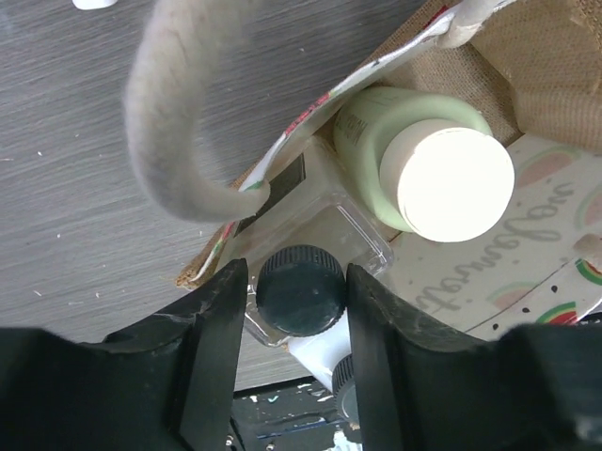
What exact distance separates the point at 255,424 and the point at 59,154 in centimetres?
34.0

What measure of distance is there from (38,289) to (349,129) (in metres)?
0.331

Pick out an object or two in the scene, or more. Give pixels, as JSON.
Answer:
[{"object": "bag handle", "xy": [174, 122]}, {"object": "clear bottle", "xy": [324, 230]}]

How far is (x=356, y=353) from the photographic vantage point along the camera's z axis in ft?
0.386

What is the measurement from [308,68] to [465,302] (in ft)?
0.648

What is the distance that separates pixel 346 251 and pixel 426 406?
0.293 ft

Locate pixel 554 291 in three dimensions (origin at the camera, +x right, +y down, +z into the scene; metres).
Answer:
(0.136, 0.034, 0.197)

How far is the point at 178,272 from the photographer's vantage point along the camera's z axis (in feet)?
1.117

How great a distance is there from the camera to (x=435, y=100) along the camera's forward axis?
16.7cm

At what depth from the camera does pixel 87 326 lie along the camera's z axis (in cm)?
36.4

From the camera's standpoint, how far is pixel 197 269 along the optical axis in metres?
0.173

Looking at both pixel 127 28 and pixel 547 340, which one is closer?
pixel 547 340

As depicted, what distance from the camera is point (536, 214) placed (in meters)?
0.234

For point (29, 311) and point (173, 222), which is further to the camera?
point (29, 311)

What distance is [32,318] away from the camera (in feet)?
1.182

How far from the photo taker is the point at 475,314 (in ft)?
0.734

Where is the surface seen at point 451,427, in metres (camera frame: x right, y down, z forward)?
(0.023, 0.030, 0.056)

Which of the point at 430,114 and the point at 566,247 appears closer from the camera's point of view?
the point at 430,114
